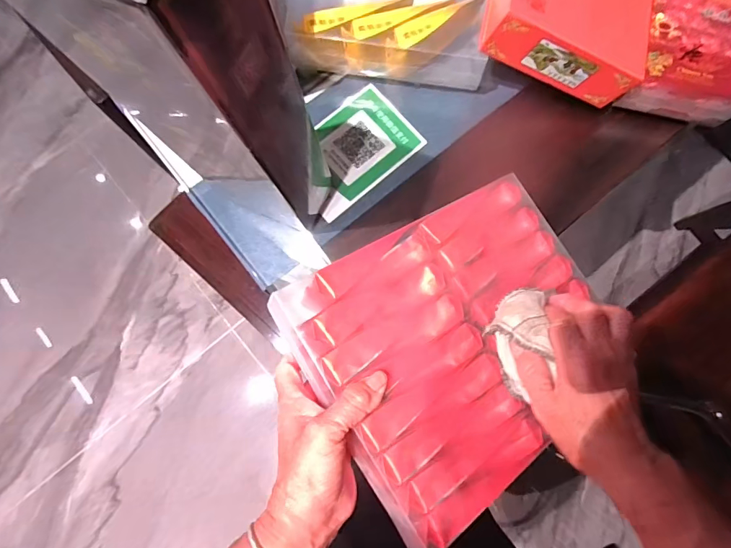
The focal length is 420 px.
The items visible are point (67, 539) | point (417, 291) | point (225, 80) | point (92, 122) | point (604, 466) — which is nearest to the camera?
point (225, 80)

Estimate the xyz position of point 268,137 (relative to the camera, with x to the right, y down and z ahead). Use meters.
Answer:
(-0.066, -0.095, 0.299)

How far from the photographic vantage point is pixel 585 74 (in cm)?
42.8

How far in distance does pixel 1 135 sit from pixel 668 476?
5.513 ft

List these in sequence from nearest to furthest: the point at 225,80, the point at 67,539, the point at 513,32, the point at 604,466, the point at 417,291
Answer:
the point at 225,80, the point at 604,466, the point at 417,291, the point at 513,32, the point at 67,539

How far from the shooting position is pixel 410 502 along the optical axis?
29.6 cm

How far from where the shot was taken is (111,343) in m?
1.199

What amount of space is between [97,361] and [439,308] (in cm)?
115.1

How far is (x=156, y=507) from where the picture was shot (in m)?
1.124

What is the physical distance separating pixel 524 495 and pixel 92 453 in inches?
43.58

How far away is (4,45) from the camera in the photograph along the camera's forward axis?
49.19 inches

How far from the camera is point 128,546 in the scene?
3.622 ft

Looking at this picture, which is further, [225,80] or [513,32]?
[513,32]

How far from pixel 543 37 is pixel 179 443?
3.886ft

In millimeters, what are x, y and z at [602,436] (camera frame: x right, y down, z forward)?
(159, 109, 267)

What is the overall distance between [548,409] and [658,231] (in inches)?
43.44

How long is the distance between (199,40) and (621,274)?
119.0 centimetres

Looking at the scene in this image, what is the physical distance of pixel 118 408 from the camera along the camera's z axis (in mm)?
1144

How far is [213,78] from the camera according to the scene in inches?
8.84

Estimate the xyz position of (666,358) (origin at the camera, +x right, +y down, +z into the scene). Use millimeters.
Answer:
(540, 152, 703)

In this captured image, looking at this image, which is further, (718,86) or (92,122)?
(92,122)

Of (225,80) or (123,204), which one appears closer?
(225,80)

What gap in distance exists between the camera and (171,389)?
114.3 cm
